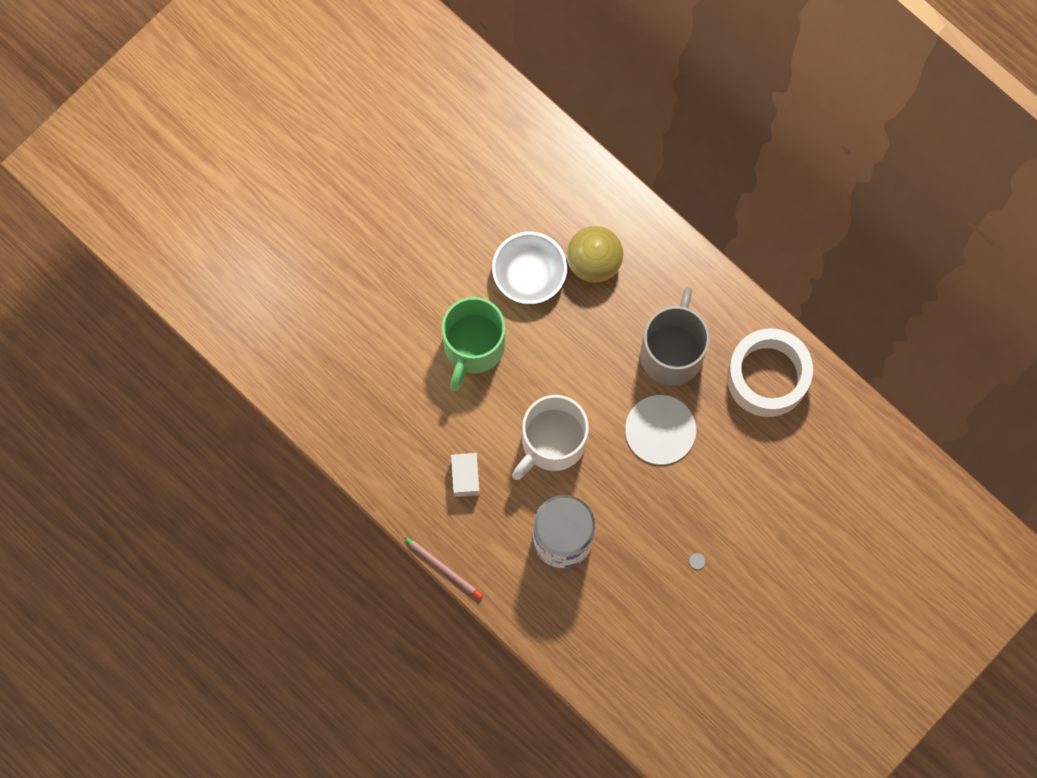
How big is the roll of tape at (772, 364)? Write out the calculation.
True size ≈ 11.1 cm
Opposite edges: (750, 411), (789, 332)
Apparent size = sqrt((789 - 750)^2 + (411 - 332)^2) = 88 px
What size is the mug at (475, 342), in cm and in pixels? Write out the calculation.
True size ≈ 9.4 cm
Opposite edges: (469, 297), (479, 371)
Apparent size = sqrt((479 - 469)^2 + (371 - 297)^2) = 75 px
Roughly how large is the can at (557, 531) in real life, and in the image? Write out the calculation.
True size ≈ 7.3 cm
Opposite edges: (533, 531), (594, 531)
Apparent size = 594 - 533 = 61 px
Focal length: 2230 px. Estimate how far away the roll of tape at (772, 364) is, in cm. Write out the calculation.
Depth = focal length * true size / apparent size = 2230 * 11.1 / 88 = 281.3 cm
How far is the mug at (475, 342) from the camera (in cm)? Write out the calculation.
Depth = focal length * true size / apparent size = 2230 * 9.4 / 75 = 279.5 cm
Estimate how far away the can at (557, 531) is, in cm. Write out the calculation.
Depth = focal length * true size / apparent size = 2230 * 7.3 / 61 = 266.9 cm
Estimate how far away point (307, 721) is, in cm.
363.1
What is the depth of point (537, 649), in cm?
274.8
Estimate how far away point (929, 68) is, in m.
2.52
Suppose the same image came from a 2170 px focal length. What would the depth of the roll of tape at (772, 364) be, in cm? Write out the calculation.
Depth = focal length * true size / apparent size = 2170 * 11.1 / 88 = 273.7 cm
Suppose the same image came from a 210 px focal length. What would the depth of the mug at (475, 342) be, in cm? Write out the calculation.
Depth = focal length * true size / apparent size = 210 * 9.4 / 75 = 26.3 cm
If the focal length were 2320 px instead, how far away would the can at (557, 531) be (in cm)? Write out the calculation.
Depth = focal length * true size / apparent size = 2320 * 7.3 / 61 = 277.6 cm
